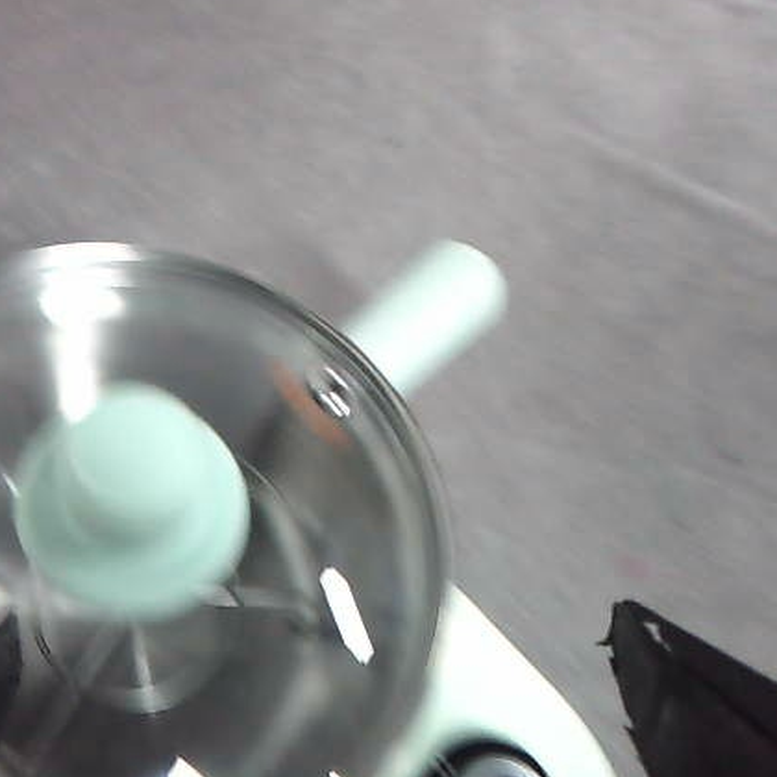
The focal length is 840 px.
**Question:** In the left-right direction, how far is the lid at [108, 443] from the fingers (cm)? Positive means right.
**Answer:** -4

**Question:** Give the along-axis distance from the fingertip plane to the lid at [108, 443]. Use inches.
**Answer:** 2

